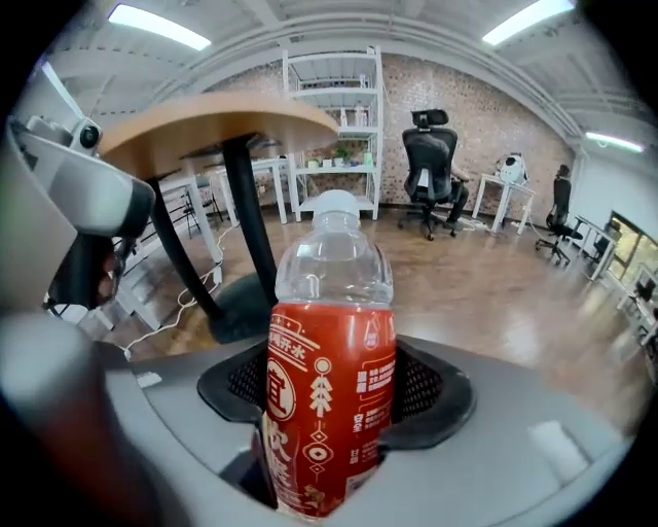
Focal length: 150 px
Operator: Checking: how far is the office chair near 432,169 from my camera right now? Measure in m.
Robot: 1.132
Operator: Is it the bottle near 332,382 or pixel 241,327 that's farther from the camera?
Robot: pixel 241,327
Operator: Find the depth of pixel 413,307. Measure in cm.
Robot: 73.9
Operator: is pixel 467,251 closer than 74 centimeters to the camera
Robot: Nope
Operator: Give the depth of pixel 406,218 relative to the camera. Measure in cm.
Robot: 164.3
